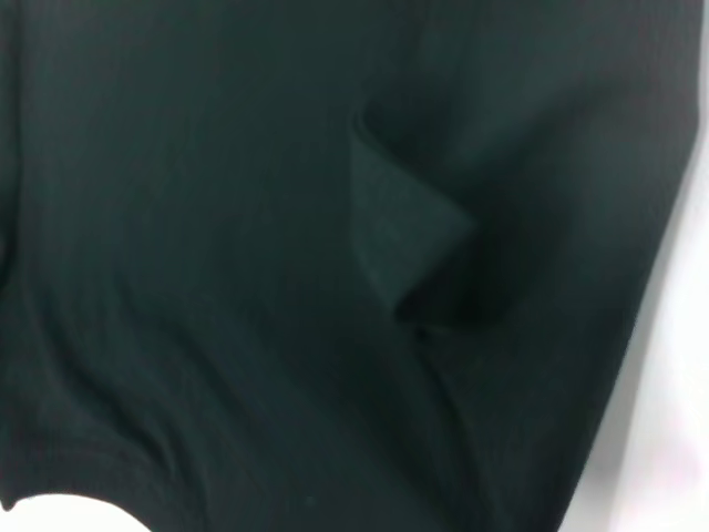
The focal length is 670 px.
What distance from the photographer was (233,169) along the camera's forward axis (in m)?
0.34
